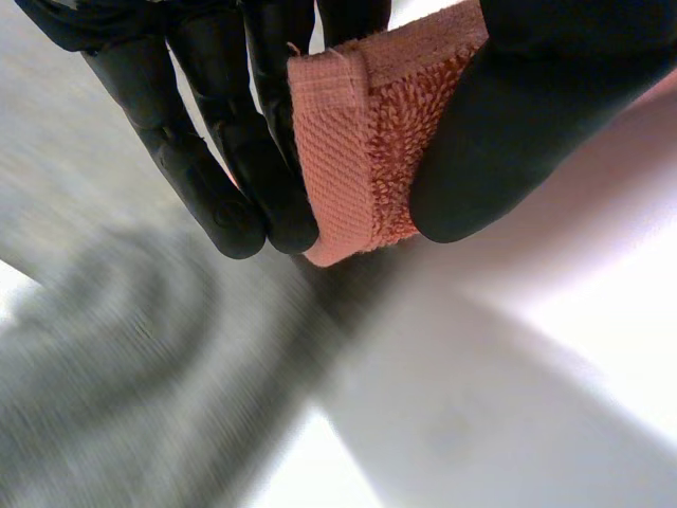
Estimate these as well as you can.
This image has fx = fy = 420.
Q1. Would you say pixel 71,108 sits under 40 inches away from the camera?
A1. yes

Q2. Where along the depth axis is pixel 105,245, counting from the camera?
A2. About 9.7 inches from the camera.

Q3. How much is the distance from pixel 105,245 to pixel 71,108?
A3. Around 15.9 inches, point to point.

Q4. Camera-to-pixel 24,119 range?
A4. Looks like 20.5 inches.

